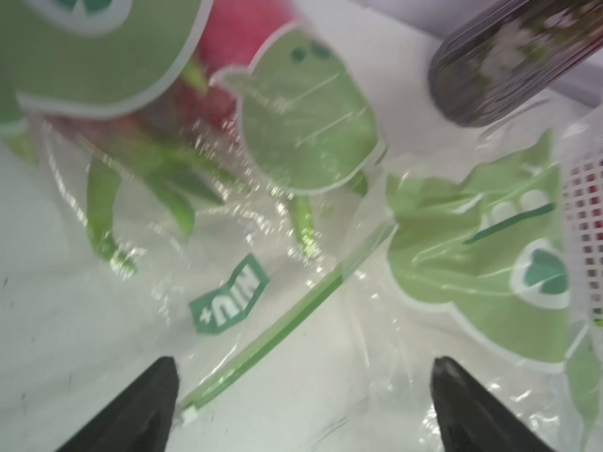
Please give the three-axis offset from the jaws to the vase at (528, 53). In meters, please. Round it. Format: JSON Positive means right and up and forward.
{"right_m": 0.19, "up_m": 0.09, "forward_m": 0.22}
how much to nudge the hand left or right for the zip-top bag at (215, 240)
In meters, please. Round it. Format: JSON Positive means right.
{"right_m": -0.07}
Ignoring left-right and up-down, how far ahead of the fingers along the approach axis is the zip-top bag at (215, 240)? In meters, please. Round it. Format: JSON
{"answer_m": 0.13}
